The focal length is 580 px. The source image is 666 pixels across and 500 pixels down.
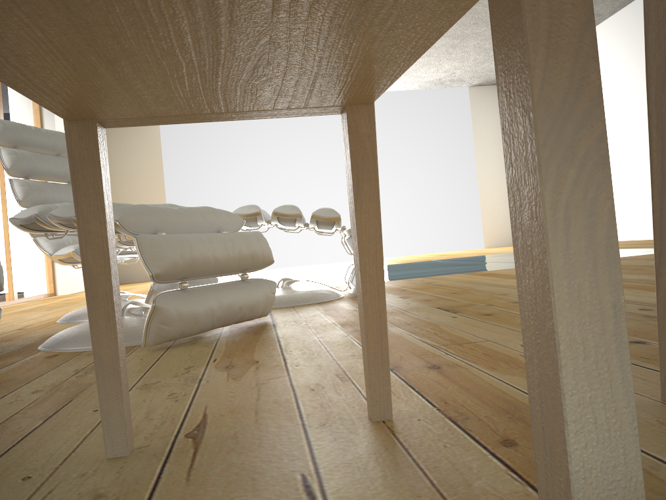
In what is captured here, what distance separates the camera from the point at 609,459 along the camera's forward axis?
0.30 meters

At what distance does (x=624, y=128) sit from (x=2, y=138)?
5.92m

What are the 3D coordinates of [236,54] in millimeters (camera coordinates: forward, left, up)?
(478, 80, 162)

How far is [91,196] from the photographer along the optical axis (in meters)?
0.65

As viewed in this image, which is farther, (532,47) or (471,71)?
(471,71)

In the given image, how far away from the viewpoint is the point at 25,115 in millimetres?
5546

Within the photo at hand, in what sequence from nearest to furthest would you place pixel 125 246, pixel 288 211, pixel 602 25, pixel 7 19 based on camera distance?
1. pixel 7 19
2. pixel 288 211
3. pixel 125 246
4. pixel 602 25

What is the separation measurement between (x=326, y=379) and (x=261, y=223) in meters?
1.51

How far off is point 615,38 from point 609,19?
0.25 metres

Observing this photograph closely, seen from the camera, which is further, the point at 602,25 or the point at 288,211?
the point at 602,25

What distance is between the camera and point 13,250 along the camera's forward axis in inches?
195

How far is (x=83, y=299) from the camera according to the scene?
178 inches

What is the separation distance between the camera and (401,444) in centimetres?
64

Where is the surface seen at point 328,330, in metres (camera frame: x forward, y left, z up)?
(1.58, 0.01, -0.22)

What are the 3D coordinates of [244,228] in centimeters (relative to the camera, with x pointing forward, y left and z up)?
(272, 41, 10)

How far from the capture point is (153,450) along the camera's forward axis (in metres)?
0.70

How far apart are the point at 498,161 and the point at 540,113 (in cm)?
888

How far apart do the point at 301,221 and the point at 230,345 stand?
0.99 meters

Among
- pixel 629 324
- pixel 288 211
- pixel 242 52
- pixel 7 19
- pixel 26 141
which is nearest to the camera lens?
pixel 7 19

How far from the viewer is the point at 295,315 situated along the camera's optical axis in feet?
6.62

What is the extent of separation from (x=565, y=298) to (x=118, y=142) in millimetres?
8455

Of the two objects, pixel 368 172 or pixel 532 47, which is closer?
pixel 532 47

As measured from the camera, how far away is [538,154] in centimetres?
29
